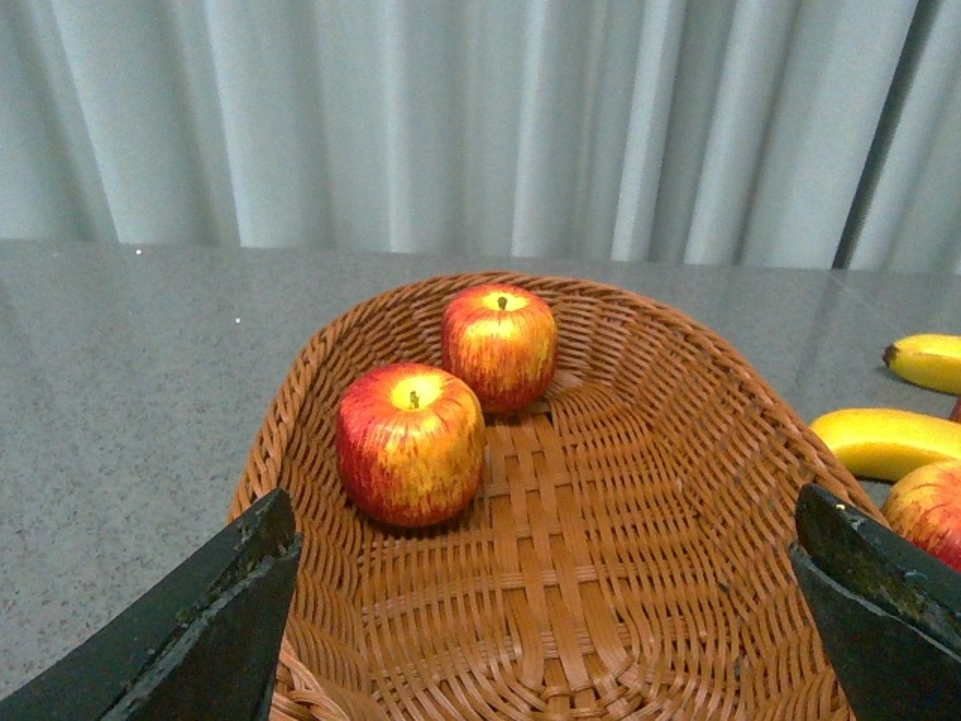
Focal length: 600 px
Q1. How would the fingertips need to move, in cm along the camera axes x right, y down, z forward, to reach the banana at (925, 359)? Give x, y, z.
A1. (30.7, -2.8, 31.9)

